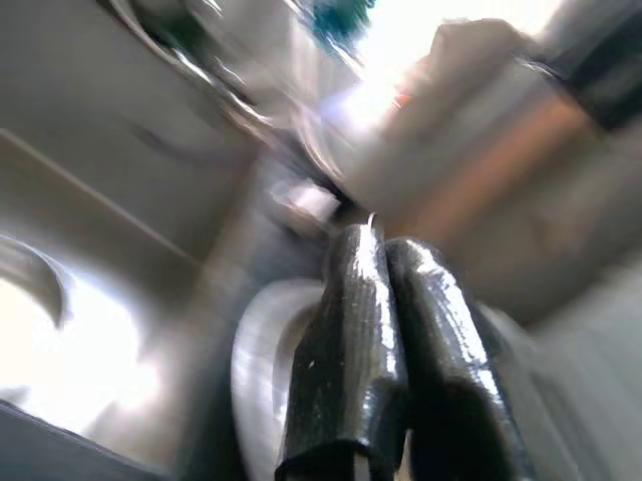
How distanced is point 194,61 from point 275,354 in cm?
39.1

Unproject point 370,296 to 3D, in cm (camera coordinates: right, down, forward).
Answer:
(0.8, 1.0, 6.4)

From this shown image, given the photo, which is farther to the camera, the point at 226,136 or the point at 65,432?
the point at 226,136

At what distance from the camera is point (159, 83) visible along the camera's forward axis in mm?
482

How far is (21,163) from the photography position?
0.501 metres

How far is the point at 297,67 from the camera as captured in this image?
492 mm

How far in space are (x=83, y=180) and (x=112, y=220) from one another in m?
0.073

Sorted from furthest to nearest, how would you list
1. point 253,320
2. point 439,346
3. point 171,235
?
point 171,235 > point 253,320 > point 439,346

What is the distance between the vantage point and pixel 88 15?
45.1cm

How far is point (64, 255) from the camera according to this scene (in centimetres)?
45.3

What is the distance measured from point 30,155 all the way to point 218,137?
251mm

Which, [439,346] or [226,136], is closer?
[439,346]

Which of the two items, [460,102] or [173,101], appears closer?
[460,102]

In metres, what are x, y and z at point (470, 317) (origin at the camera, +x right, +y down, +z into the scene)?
(0.024, 0.013, 0.064)

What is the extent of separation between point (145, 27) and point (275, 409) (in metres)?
0.455

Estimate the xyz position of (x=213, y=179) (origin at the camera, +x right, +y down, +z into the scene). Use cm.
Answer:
(-14.1, -7.4, 52.7)

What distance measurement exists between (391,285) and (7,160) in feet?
1.923

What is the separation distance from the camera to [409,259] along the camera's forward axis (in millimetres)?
78

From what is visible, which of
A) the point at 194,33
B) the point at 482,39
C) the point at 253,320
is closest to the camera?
the point at 253,320

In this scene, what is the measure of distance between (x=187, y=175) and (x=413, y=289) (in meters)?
0.509

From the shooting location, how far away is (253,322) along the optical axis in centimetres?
23.2

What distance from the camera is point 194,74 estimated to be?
0.474m

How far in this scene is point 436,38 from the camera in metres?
0.447
